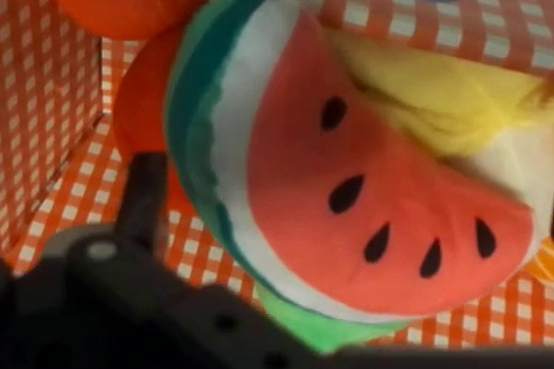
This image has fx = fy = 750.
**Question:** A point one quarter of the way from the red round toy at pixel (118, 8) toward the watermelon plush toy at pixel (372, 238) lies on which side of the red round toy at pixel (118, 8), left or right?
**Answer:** right

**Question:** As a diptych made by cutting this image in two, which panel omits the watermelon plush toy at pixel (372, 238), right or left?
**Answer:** left

